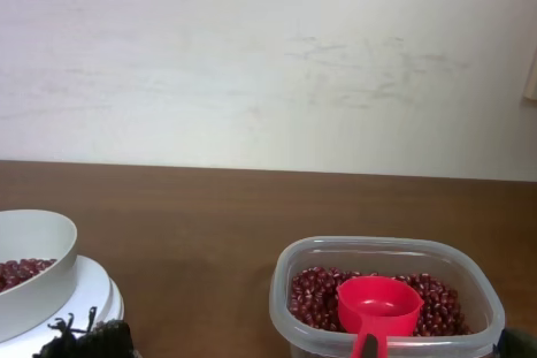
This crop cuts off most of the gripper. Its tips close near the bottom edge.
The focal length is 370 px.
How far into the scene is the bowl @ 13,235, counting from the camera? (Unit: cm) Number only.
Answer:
29.9
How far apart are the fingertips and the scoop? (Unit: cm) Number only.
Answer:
19.7
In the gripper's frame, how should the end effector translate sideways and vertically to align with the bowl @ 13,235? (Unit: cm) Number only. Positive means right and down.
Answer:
[-24.7, 7.4]
